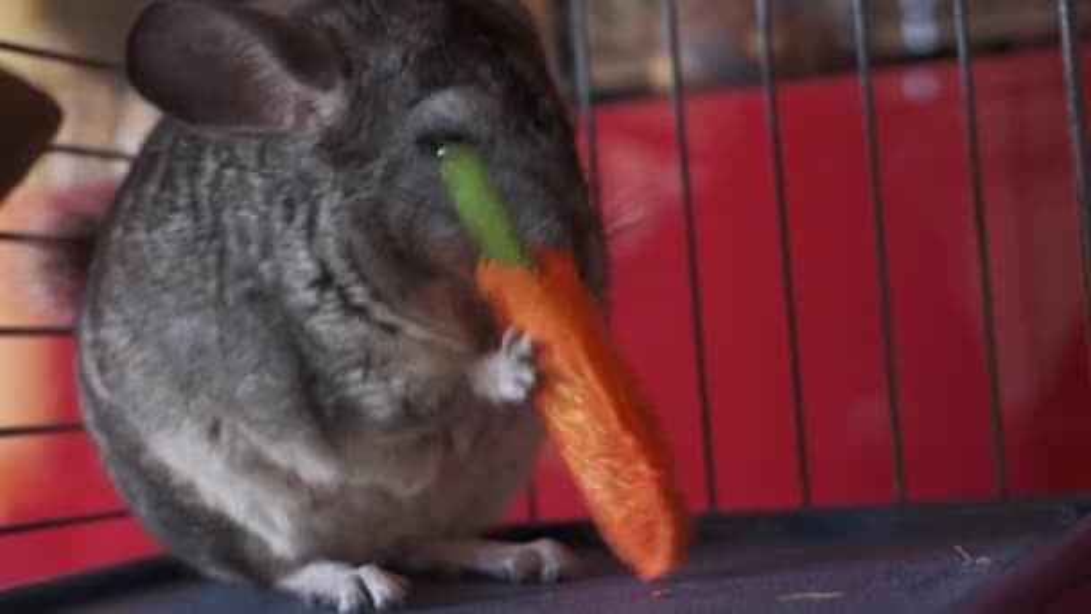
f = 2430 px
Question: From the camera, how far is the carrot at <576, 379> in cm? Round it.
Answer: Looks like 77 cm.

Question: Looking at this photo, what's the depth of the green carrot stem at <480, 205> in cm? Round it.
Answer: It's about 78 cm away.

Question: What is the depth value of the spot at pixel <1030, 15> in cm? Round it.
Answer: Roughly 109 cm from the viewpoint.

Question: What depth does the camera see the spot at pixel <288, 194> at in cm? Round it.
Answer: About 84 cm from the camera.

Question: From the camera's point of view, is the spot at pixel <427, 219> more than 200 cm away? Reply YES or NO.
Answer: NO.

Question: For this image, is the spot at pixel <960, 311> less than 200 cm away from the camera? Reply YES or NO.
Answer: YES.

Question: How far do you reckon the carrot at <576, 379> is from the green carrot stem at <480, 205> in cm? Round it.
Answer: About 6 cm apart.

